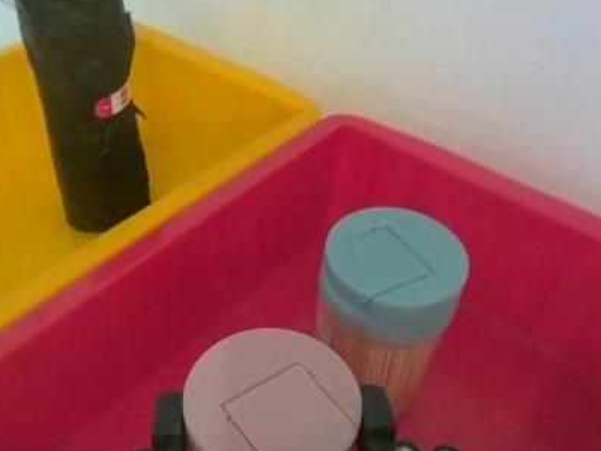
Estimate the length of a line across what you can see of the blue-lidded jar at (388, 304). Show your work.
Real span ≈ 4.5 cm
Opposite edges: (322, 271), (442, 331)
Apparent span = √((442 − 322)² + (331 − 271)²) = 134 px
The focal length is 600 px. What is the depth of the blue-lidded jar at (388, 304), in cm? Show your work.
Distance from the camera = focal length × real span / apparent span = 600 × 4.5 / 134 = 20.1 cm
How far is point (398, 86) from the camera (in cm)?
32.2
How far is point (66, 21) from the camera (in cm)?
22.8
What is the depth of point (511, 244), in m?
0.258
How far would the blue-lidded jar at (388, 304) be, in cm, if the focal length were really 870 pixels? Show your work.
Distance from the camera = focal length × real span / apparent span = 870 × 4.5 / 134 = 29.2 cm
